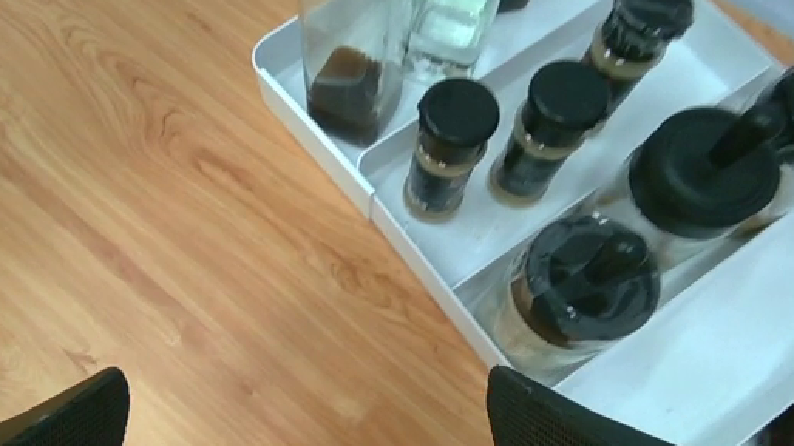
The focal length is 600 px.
how far sideways is the white tray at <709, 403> from the tool tip
(A) 10 inches right
(B) 10 inches left
(A)
Give the along-axis distance from the fingertip plane to the white tray.
(A) 7 inches
(B) 4 inches
(B)
Where along the depth axis is the black-capped spice jar at <459, 110>, counting from the camera?
(A) 12 inches
(B) 24 inches
(A)
If the gripper were to line up with the black-capped bottle at <651, 14>, would it shift left or right?
(A) left
(B) right
(B)
Relative to the hand, does the black-capped spice jar at <459, 110> fall on the left or right?
(A) left
(B) right
(B)
